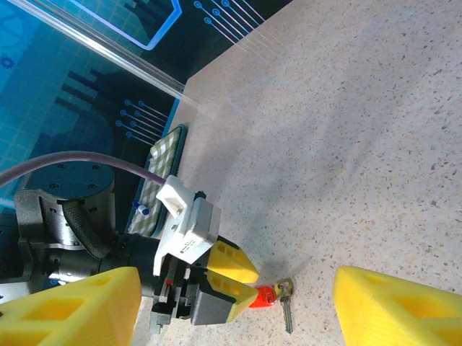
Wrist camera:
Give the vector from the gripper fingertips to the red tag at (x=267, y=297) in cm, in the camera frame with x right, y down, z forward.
(3.7, 9.8, 21.4)
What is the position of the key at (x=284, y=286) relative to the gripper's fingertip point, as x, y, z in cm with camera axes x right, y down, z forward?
(5.5, 8.5, 21.1)
